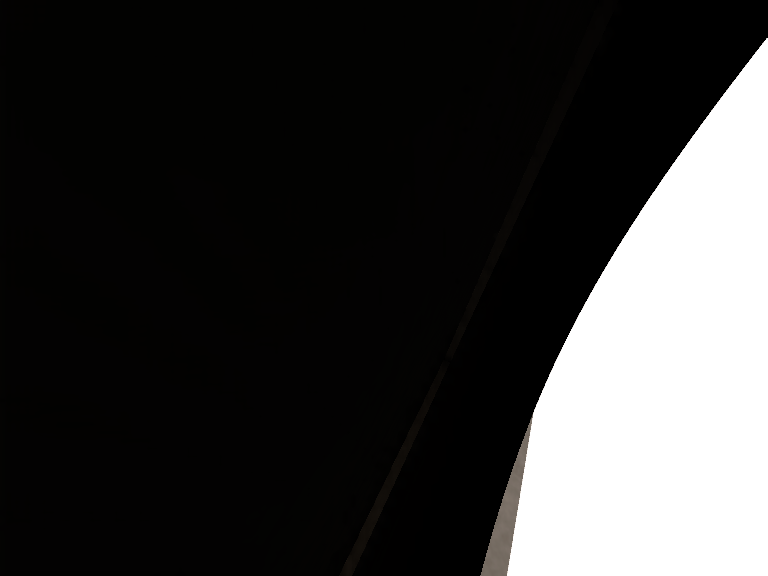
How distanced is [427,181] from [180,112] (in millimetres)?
141

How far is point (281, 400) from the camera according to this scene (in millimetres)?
119

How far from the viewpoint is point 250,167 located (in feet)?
0.20

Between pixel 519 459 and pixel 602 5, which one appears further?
pixel 519 459

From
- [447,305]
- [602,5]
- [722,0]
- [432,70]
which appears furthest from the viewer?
[602,5]

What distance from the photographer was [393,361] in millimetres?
318

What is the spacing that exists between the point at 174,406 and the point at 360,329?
10.9 cm

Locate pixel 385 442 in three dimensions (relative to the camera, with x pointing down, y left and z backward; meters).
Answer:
(0.361, -0.004, -0.664)

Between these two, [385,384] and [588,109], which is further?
[385,384]

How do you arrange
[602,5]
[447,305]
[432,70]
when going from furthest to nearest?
1. [602,5]
2. [447,305]
3. [432,70]

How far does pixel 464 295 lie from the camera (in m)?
1.12

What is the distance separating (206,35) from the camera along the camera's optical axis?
0.149ft

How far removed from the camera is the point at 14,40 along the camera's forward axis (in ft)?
0.10

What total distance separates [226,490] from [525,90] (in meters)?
0.48

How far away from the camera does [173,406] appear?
0.07 metres

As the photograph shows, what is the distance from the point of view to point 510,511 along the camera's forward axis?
1784 mm

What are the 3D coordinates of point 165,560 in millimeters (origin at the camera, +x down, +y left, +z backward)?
(89, 72, -93)

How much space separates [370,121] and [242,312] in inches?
2.86

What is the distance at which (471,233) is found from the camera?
1.565ft

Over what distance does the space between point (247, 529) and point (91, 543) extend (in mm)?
101

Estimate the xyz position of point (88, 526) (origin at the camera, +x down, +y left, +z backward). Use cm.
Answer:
(5.3, 6.5, -6.3)

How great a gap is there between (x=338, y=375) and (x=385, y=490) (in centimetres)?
204.0

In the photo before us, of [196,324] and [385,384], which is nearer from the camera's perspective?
[196,324]
